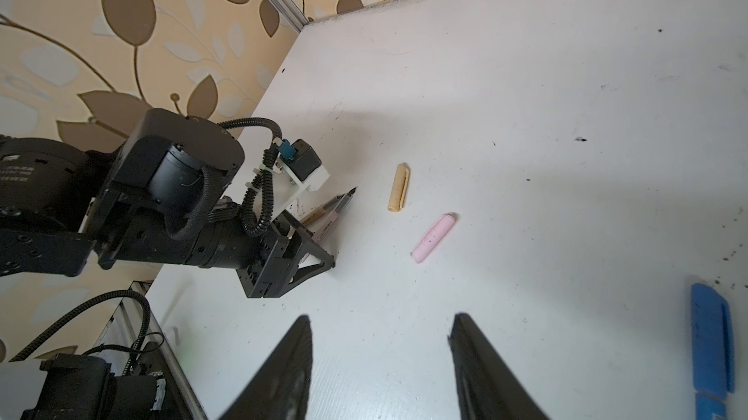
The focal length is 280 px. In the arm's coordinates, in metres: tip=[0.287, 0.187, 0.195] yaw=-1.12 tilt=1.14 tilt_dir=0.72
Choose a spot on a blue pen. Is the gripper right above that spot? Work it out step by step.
Blue pen: pixel (712, 331)
Going straight down, the gripper lands at: (493, 356)
Gap right in the image ~ 0.133 m
Gap up in the image ~ 0.007 m
Image right, in the arm's axes = (cos(yaw), sin(yaw)) = (cos(-1.12), sin(-1.12)) = (0.436, -0.900)
Image up, in the arm's axes = (-sin(yaw), cos(yaw)) = (0.900, 0.436)
Move = gap right * image right + gap up * image up = 0.133 * (0.436, -0.900) + 0.007 * (0.900, 0.436) = (0.064, -0.117) m
New position = tip + move = (0.287, 0.187) + (0.064, -0.117) = (0.351, 0.070) m
Length of the move = sqrt(0.064**2 + (-0.117)**2) = 0.133 m
Lined up (within 0.02 m)? 0.133 >= 0.02, so no
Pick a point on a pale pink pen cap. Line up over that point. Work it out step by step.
Pale pink pen cap: pixel (446, 222)
Going straight down, the gripper lands at: (493, 356)
Gap right in the image ~ -0.021 m
Gap up in the image ~ 0.111 m
Image right, in the arm's axes = (cos(yaw), sin(yaw)) = (cos(-1.12), sin(-1.12)) = (0.436, -0.900)
Image up, in the arm's axes = (-sin(yaw), cos(yaw)) = (0.900, 0.436)
Move = gap right * image right + gap up * image up = -0.021 * (0.436, -0.900) + 0.111 * (0.900, 0.436) = (0.091, 0.067) m
New position = tip + move = (0.287, 0.187) + (0.091, 0.067) = (0.378, 0.254) m
Length of the move = sqrt(0.091**2 + 0.067**2) = 0.113 m
Lined up before the move (within 0.02 m)? 0.113 >= 0.02, so no
